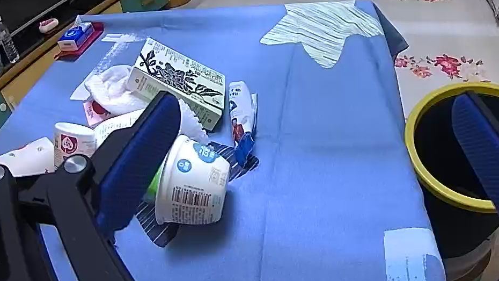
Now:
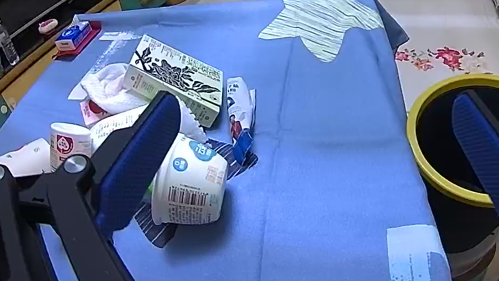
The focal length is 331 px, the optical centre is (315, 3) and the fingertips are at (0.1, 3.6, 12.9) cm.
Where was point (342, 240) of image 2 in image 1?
[340, 242]
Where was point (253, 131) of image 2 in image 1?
[255, 135]
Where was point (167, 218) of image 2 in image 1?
[170, 218]
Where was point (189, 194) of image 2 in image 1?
[192, 194]
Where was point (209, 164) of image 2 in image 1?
[212, 165]
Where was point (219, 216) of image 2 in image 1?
[220, 217]
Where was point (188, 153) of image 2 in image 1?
[192, 155]
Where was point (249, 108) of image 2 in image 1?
[251, 112]
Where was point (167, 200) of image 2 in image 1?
[170, 200]
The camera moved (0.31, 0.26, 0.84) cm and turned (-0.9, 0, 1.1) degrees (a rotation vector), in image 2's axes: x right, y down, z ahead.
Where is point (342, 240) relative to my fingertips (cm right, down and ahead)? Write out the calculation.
Match in image 1: (340, 242)
Lens distortion: too large to triangulate
Depth ≈ 22.8 cm
Right of the camera ≈ 2.3 cm
Down from the camera ≈ 20.3 cm
Offset = (right, down, depth) - fingertips = (2.3, 20.3, 22.8) - (0.1, 3.6, 12.9) = (2.2, 16.7, 9.9) cm
If I closed now, would that point be between the fingertips? no
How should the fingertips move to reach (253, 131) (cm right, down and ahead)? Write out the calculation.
Match in image 1: (255, 135)
Lens distortion: too large to triangulate
Depth ≈ 35.2 cm
Right of the camera ≈ -7.1 cm
Down from the camera ≈ 14.6 cm
Offset = (right, down, depth) - fingertips = (-7.1, 14.6, 35.2) - (0.1, 3.6, 12.9) = (-7.2, 11.0, 22.3) cm
If I closed now, would that point be between the fingertips? no
